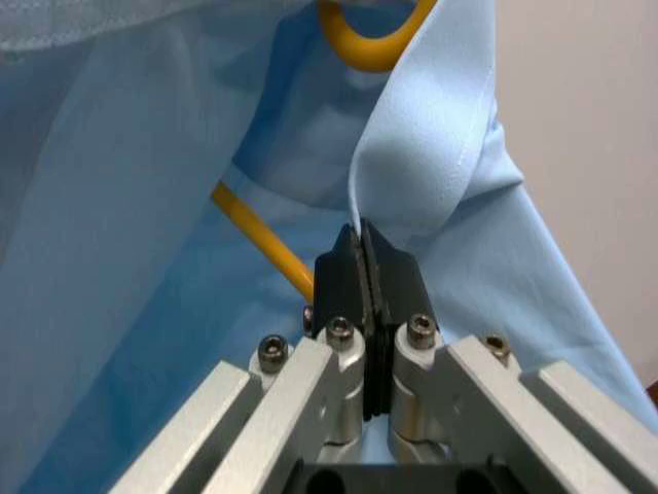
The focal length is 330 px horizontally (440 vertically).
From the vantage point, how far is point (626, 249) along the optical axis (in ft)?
1.76

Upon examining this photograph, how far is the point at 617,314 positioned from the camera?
21.48 inches
